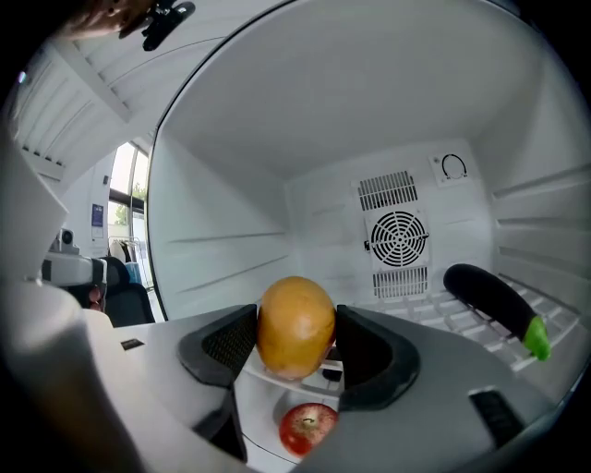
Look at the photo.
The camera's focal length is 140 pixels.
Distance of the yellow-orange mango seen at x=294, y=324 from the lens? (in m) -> 0.074 metres
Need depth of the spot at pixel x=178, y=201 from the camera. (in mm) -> 96 millimetres
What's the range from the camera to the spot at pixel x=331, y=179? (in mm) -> 217 millimetres
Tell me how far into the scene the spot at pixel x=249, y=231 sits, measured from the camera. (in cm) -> 16.8 centimetres
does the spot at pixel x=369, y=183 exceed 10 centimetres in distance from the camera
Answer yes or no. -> yes
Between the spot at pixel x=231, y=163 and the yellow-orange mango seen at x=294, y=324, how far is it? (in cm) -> 17.5 centimetres
